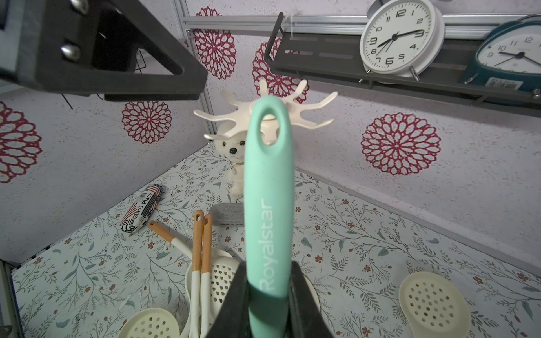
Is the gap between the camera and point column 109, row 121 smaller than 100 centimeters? Yes
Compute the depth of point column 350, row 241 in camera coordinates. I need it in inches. Approximately 19.1 inches
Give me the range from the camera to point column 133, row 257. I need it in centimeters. Approximately 49.1 centimeters
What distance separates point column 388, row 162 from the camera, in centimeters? Approximately 52.5 centimeters
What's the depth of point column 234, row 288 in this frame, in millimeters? Approximately 74 millimeters
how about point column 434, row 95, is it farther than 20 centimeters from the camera Yes
